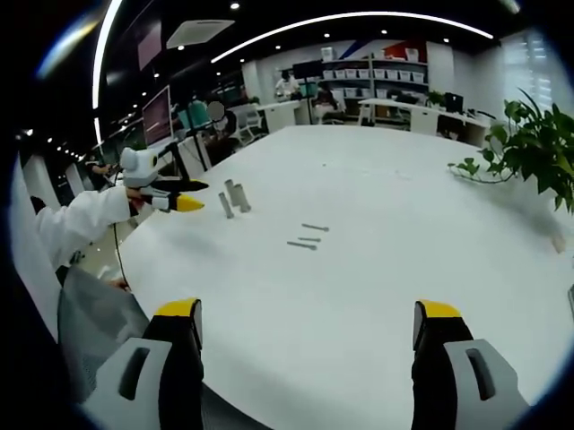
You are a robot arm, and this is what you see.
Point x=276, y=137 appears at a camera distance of 95 cm.
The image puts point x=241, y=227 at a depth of 38 cm.
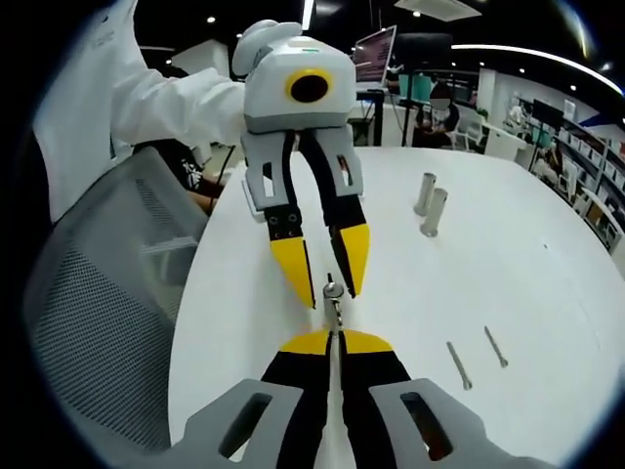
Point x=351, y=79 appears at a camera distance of 10 cm.
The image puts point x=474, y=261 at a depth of 22 cm.
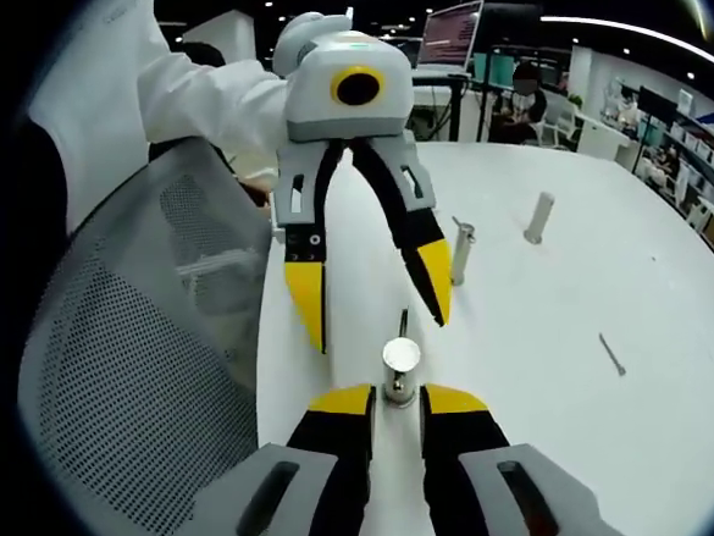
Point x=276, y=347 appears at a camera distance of 21 cm.
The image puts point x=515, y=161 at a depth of 46 cm.
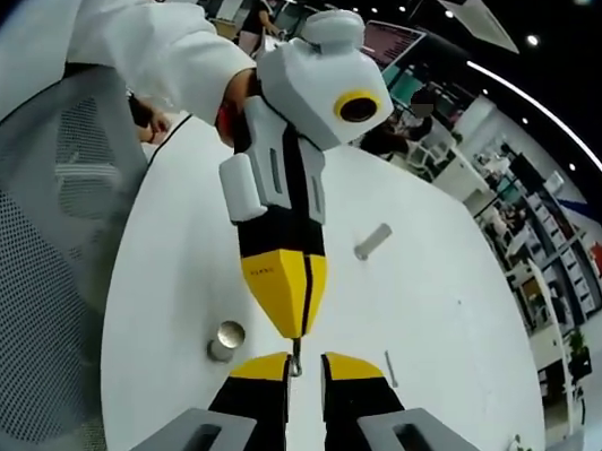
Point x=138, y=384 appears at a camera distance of 13 cm.
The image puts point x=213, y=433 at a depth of 4 cm.
